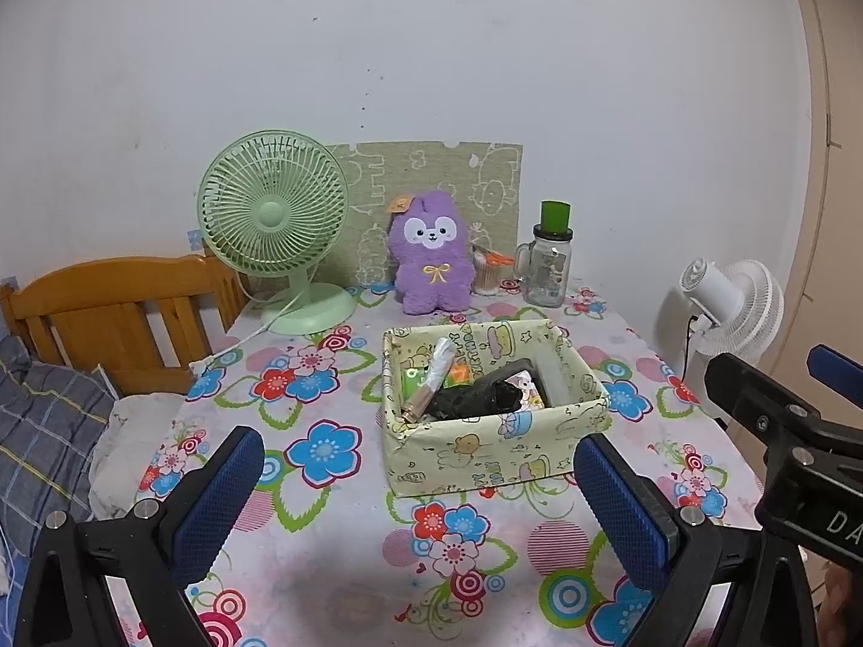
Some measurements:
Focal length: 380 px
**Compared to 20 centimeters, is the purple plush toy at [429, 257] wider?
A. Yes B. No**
B

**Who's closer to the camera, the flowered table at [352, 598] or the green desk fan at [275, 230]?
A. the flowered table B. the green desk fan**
A

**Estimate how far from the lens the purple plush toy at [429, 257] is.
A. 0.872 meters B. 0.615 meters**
B

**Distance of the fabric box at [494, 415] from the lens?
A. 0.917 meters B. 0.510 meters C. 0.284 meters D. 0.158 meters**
C

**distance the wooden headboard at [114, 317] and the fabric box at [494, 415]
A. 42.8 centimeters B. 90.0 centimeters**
B

